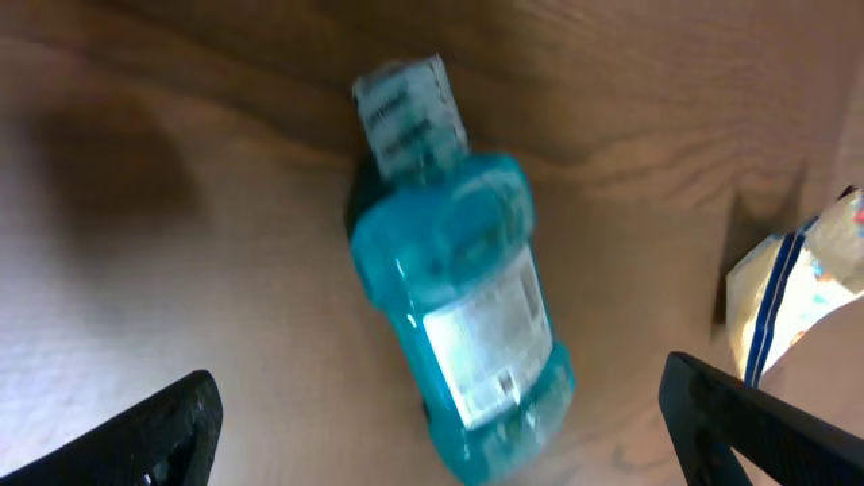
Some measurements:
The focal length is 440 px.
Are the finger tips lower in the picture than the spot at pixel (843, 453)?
No.

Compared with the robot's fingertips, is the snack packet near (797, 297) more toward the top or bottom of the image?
The snack packet near (797, 297) is nearer the top of the image than the robot's fingertips.

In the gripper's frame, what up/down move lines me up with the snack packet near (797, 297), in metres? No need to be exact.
Move the gripper 0.11m down.

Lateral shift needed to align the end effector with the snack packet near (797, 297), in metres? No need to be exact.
Just about 0.28m to the right.

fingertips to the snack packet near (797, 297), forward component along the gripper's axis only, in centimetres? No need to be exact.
Roughly 22cm.

